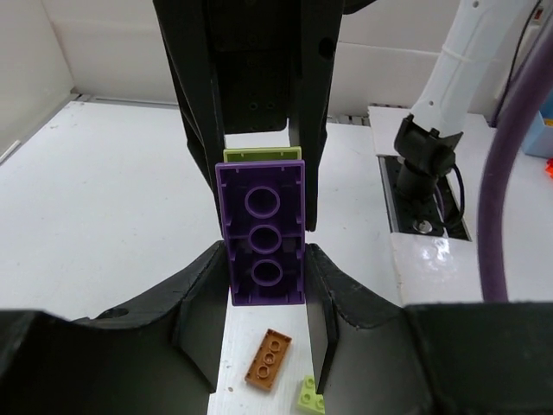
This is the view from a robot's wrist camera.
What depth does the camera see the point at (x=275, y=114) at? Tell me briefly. Around 19.3 centimetres.
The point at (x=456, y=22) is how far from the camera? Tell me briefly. Roughly 40.2 centimetres from the viewpoint.
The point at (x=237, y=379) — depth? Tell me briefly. 37.8 centimetres or so.
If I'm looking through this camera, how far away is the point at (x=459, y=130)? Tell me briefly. 47.5 centimetres or so.
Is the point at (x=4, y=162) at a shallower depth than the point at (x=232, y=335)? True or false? False
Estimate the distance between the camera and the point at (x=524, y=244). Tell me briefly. 53.0 centimetres from the camera.
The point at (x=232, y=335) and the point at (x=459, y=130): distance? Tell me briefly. Estimated: 41.4 centimetres.
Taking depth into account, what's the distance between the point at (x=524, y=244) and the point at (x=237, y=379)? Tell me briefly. Looks like 48.2 centimetres.
